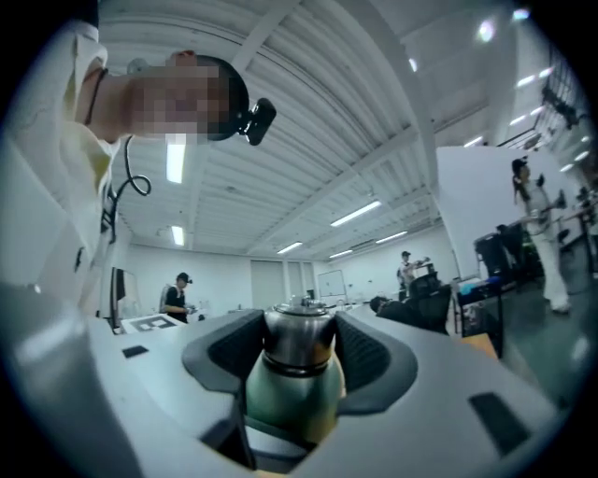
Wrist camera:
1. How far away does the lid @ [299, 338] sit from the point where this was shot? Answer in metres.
0.078 metres
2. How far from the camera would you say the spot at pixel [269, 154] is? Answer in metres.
1.674 metres
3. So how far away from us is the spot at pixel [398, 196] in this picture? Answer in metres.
2.722 metres
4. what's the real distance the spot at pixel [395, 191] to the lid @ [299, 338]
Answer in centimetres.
335.6 centimetres
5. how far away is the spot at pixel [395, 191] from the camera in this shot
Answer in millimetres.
2565 millimetres
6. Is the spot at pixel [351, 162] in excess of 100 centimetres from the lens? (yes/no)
Yes
